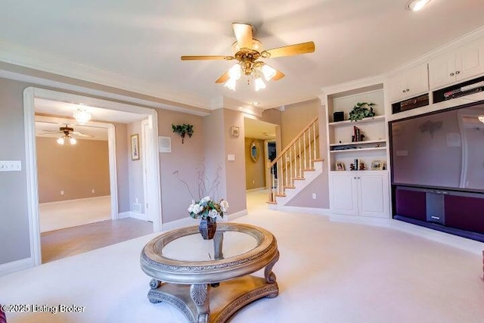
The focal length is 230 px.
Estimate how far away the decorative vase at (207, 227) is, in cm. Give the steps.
Endpoints: (207, 216), (207, 239)
True size ≈ 21.5 cm
Size in the image = 239 - 216 = 23 px
Depth = focal length * true size / size in the image = 230 * 21.5 / 23 = 215.0 cm
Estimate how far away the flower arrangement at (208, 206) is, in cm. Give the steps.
Endpoints: (188, 207), (228, 207)
True size ≈ 36.7 cm
Size in the image = 228 - 188 = 40 px
Depth = focal length * true size / size in the image = 230 * 36.7 / 40 = 211.0 cm
